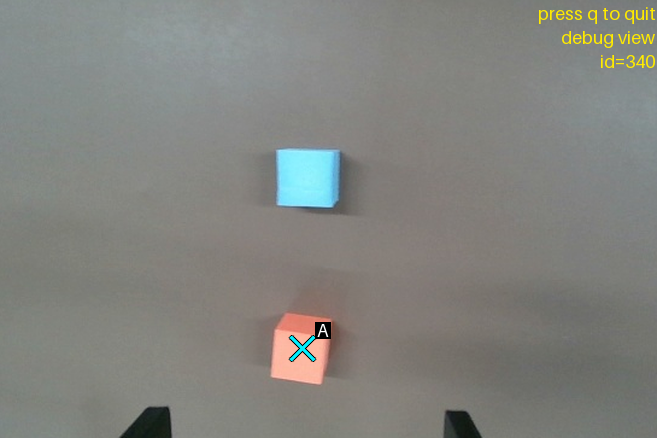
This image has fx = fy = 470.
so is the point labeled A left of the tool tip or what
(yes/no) yes
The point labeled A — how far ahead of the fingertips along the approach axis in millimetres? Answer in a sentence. Projected onto the approach axis, the distance from the fingertips to the point labeled A comes to 384 mm.
